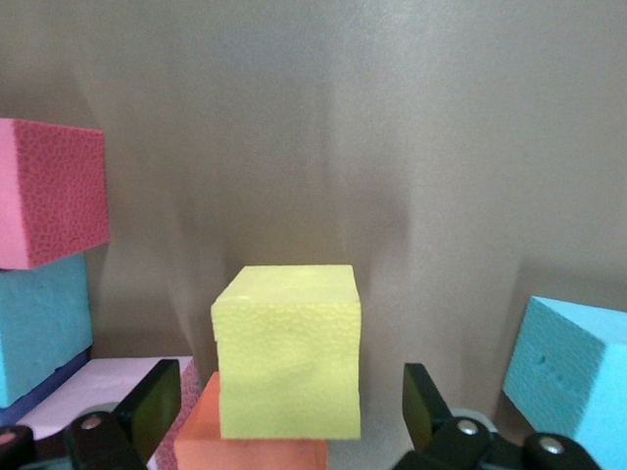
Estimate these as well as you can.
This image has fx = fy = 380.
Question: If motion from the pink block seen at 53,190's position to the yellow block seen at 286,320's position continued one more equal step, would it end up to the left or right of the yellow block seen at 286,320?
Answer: right

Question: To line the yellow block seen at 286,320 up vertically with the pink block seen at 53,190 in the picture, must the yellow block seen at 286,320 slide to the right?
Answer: no

